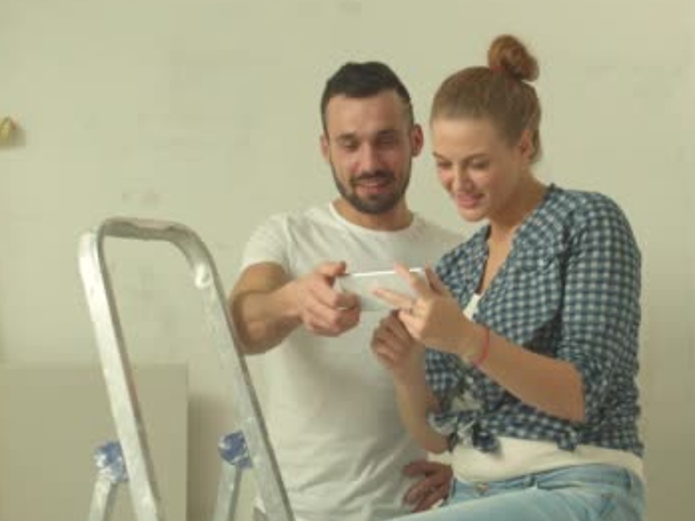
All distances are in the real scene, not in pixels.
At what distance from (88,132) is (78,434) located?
696mm

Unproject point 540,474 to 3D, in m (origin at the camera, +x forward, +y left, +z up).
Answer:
(1.32, -0.23, -0.25)

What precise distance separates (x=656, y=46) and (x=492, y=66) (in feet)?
3.83

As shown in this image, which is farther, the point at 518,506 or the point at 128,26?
the point at 128,26

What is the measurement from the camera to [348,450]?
1854 mm

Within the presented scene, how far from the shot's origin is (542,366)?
1.27 meters

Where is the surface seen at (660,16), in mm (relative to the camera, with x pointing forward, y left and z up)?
(2521, -693, 541)

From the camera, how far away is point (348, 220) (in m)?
1.98

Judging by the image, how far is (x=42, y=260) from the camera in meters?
2.67

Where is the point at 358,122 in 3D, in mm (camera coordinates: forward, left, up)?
(1880, -18, 226)

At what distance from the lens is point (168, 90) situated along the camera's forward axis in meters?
2.66

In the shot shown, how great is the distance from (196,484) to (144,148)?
77 centimetres

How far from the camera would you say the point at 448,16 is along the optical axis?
2590 millimetres

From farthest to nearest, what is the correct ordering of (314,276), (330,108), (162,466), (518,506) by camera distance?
(162,466)
(330,108)
(314,276)
(518,506)

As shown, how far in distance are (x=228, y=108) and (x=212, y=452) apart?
0.78m

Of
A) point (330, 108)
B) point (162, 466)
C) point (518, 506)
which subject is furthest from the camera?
point (162, 466)

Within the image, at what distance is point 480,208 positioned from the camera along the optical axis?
4.81 feet

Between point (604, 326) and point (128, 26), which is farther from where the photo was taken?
point (128, 26)

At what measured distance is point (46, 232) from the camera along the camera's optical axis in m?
2.67

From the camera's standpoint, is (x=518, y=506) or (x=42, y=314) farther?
(x=42, y=314)

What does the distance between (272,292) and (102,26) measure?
1222 mm

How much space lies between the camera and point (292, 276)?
1.91m

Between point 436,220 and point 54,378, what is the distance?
91 centimetres
